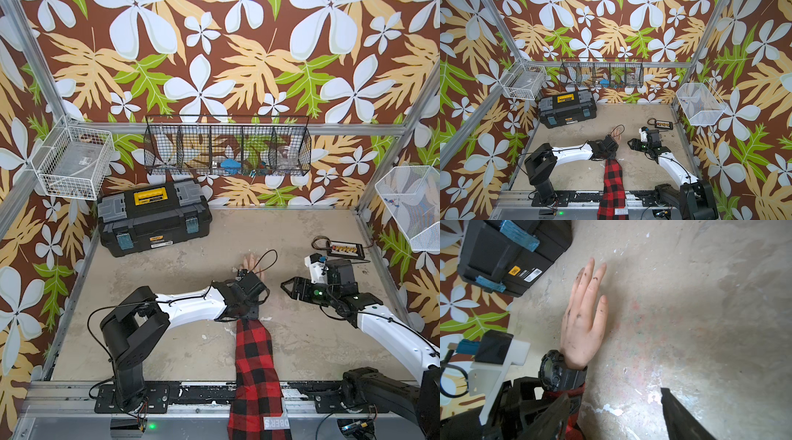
If you want to line up with the watch @ column 562, row 370, is it a left or a right move?
Left.
How much approach distance remains between the fingertips and the watch @ column 562, row 370?
2.7 inches.
